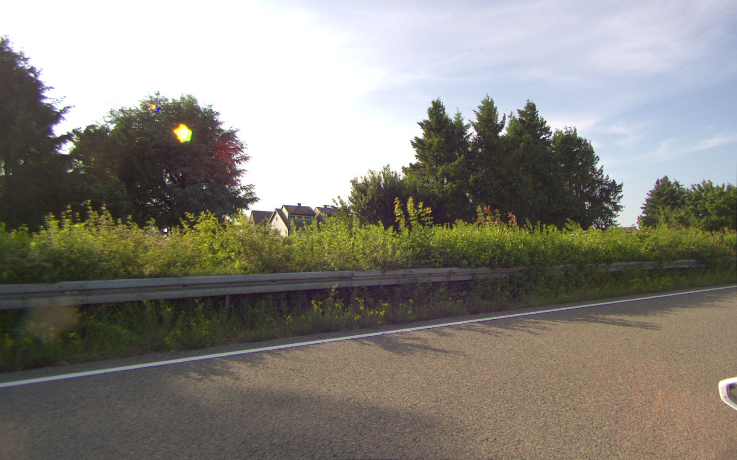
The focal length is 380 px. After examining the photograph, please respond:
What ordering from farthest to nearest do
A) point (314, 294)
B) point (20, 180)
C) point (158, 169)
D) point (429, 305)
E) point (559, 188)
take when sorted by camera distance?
point (559, 188) → point (158, 169) → point (20, 180) → point (429, 305) → point (314, 294)

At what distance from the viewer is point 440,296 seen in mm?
7805

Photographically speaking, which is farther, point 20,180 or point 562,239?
point 20,180

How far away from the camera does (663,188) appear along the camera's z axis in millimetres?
67221

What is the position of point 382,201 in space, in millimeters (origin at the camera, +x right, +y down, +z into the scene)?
(870, -2472, 30606)

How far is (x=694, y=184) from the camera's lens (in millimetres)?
64769

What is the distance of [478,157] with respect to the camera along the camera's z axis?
35708mm

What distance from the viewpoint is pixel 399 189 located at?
3008 centimetres

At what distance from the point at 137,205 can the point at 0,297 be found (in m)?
22.1

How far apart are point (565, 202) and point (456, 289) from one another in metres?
39.9

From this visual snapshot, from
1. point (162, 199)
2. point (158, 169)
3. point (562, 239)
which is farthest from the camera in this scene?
point (162, 199)

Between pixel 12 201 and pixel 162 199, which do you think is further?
pixel 162 199

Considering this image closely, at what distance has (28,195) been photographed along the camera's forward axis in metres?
19.2

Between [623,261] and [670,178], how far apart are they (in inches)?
2767

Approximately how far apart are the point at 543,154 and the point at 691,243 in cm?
2991

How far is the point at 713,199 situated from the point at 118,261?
80.5m

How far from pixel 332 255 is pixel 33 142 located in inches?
799

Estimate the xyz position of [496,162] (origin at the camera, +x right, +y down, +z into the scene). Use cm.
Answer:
(1303, -705, 3929)

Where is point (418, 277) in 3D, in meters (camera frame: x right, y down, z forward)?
(0.94, 0.86, 7.56)

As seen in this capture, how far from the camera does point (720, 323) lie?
668 centimetres

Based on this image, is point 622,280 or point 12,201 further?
point 12,201

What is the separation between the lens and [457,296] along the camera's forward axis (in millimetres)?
8279

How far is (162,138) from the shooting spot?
970 inches
